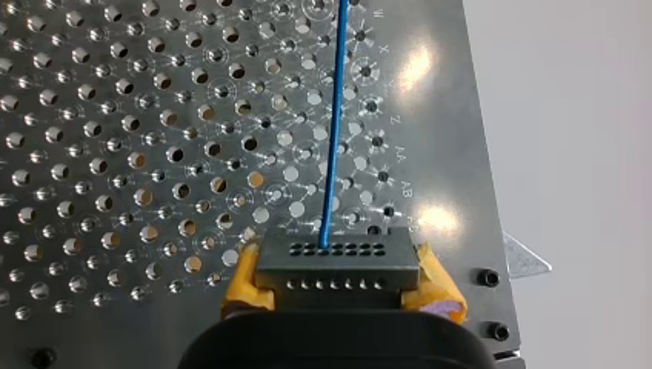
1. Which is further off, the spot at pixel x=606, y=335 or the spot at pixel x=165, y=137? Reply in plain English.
The spot at pixel x=606, y=335 is the farther one.
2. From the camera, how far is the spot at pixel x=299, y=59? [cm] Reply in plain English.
Estimated at 25.7cm.
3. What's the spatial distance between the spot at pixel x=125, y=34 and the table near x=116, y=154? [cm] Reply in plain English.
6.5cm
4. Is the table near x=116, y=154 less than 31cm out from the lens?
Yes.
